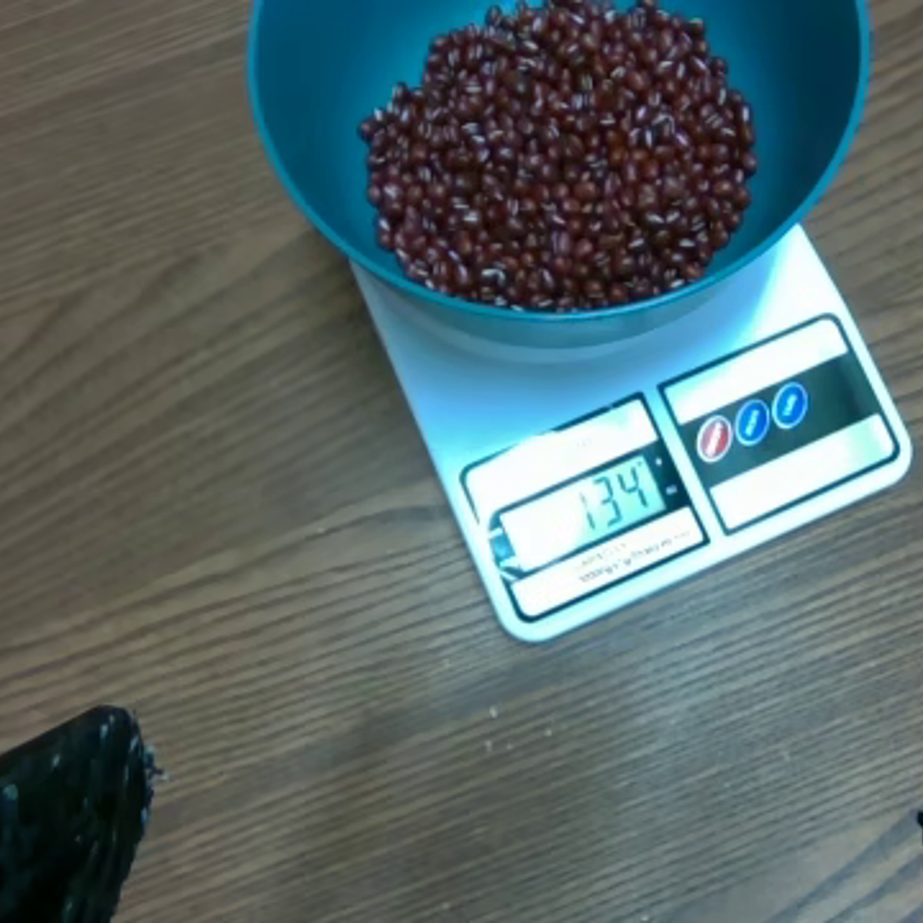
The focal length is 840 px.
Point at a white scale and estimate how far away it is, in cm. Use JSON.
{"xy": [639, 452], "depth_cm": 28.1}
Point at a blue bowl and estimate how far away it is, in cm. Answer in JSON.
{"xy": [337, 49], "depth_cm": 25.9}
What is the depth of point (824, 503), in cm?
28.1
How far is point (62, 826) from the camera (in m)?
0.080
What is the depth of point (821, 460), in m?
0.283
